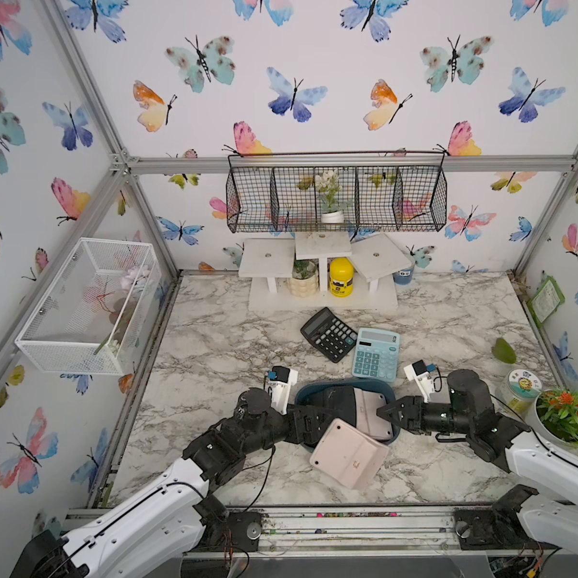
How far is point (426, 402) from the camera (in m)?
0.736
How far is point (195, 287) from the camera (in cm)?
120.0
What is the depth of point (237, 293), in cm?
118.1
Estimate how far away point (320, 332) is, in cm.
104.5
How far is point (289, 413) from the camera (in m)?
0.696
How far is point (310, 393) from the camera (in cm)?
90.0
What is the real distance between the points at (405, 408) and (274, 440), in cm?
26.6
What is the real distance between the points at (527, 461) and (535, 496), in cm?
14.6
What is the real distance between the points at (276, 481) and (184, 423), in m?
0.277
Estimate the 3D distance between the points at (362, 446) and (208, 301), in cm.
67.6
